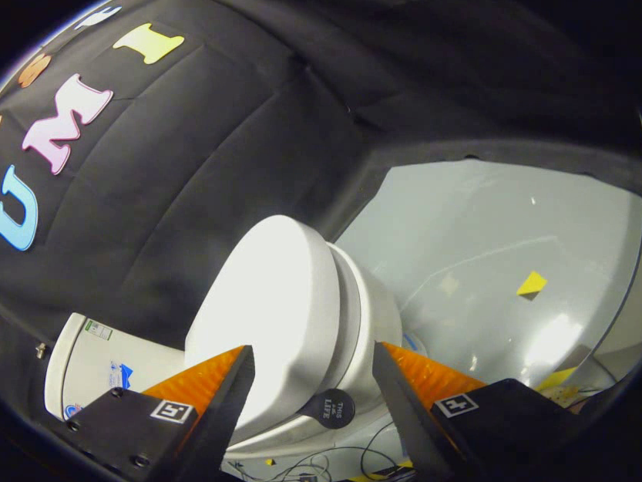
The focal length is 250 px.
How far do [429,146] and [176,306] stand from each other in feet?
3.31

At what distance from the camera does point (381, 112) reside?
656mm

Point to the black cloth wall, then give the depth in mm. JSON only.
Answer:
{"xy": [183, 173], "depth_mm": 604}

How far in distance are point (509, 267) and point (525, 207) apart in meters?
0.14

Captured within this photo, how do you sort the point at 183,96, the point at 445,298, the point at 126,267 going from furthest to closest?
the point at 126,267 > the point at 183,96 > the point at 445,298

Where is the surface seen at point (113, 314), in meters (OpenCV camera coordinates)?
(-0.761, 0.304, 0.657)

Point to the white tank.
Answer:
[99,359]

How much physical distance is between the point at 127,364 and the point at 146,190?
0.52 m

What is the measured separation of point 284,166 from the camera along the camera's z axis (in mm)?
712

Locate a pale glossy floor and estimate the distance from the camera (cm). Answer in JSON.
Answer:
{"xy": [492, 267], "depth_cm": 33.5}

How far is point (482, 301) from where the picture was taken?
31.6 centimetres

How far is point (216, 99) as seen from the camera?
55.0cm

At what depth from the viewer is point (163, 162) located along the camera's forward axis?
566 millimetres

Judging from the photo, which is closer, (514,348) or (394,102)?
(514,348)

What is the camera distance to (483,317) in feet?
0.99

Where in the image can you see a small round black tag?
(328,408)

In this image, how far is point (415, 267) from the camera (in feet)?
1.50

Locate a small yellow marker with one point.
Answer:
(531, 284)

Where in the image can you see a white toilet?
(345, 345)

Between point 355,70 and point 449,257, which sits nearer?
point 449,257

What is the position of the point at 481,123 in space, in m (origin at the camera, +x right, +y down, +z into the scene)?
(0.402, -0.340, 0.471)

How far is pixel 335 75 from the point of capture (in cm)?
59.7

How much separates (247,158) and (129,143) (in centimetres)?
36.0
